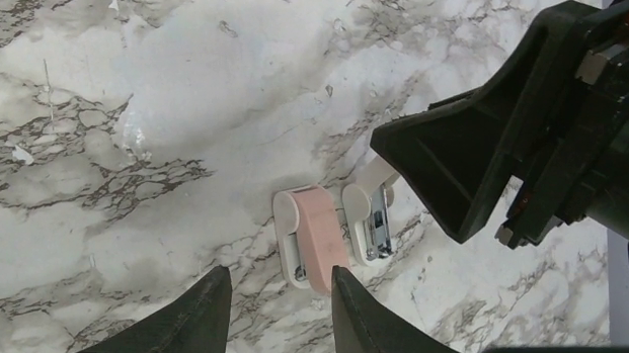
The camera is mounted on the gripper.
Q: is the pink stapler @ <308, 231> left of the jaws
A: No.
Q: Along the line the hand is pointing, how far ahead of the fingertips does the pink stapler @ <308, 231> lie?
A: Around 3.0 inches forward.
